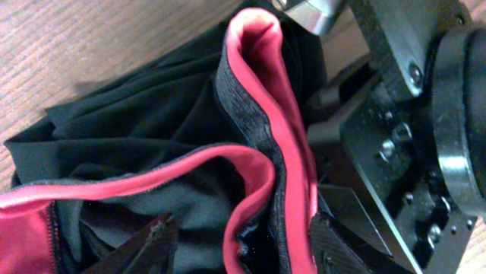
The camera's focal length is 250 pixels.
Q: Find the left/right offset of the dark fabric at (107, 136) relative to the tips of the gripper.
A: Left 9.7 centimetres.
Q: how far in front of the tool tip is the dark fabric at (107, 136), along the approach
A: About 8.6 centimetres.
